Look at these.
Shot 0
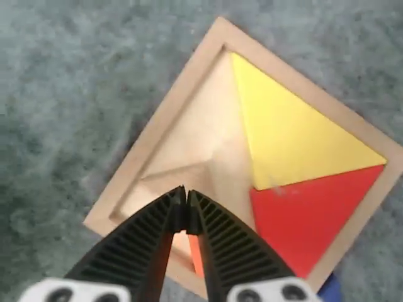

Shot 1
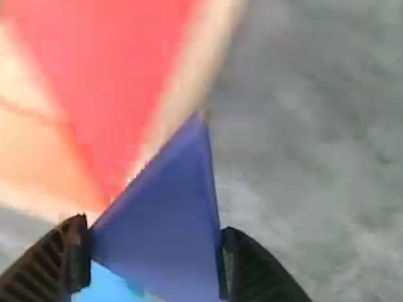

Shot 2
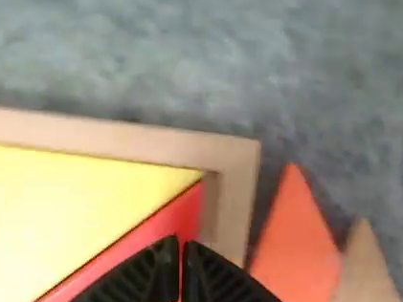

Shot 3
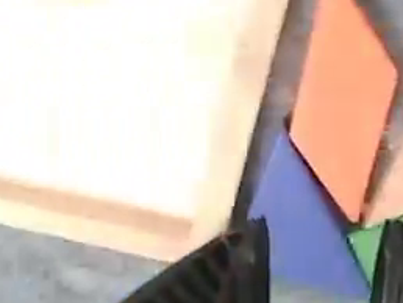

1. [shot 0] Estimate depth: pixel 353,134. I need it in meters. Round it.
0.14
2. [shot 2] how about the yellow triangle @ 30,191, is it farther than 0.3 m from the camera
No.
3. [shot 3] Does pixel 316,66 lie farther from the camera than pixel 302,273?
No.
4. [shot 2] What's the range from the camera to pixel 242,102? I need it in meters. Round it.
0.13
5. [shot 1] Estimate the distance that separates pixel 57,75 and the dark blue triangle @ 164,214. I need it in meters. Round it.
0.05
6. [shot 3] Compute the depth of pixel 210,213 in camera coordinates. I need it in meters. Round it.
0.21
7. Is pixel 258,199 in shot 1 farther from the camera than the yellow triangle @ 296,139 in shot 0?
Yes.
